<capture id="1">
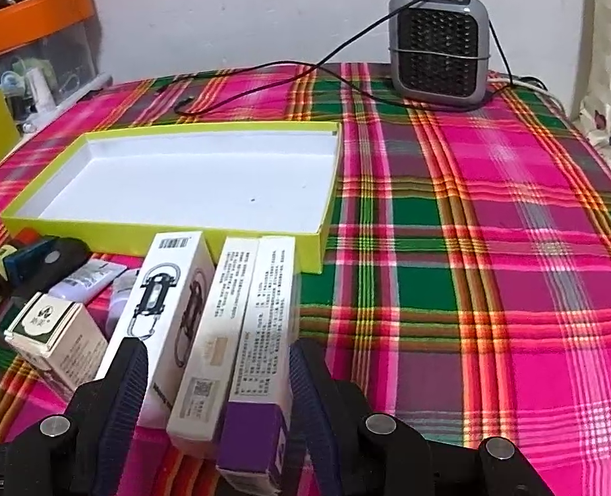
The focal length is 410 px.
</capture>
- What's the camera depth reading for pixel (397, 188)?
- roughly 12.9in
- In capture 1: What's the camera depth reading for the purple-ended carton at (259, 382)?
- roughly 6.5in
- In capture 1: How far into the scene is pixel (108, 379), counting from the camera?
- roughly 3.4in
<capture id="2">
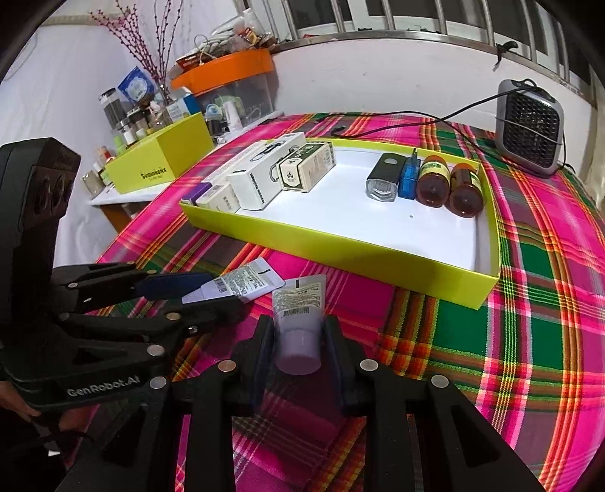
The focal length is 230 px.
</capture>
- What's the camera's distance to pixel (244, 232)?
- roughly 7.5in
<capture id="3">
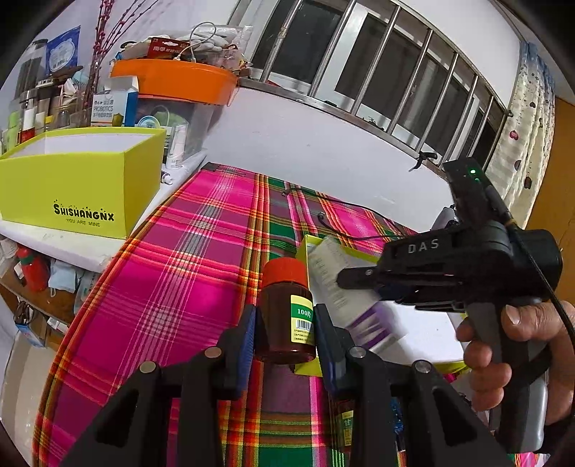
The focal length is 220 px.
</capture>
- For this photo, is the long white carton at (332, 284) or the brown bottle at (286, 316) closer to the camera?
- the brown bottle
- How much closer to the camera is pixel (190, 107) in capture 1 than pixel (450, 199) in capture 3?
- 8.8in
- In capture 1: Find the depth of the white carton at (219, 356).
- roughly 7.1in
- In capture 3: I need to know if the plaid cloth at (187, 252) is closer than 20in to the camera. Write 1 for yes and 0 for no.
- 1
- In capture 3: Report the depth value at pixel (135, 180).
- roughly 7.4in
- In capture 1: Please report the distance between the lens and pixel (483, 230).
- roughly 11.1in
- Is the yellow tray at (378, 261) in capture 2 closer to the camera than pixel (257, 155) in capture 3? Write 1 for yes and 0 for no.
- 1
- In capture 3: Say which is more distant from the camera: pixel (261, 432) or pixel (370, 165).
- pixel (370, 165)
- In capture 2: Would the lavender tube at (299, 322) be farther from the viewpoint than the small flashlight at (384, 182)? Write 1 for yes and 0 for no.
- 0
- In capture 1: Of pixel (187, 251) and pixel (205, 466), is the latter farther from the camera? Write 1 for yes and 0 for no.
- 0
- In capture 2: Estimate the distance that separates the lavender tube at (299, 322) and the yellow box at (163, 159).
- roughly 16.2in
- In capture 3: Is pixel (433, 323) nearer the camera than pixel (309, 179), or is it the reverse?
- pixel (433, 323)
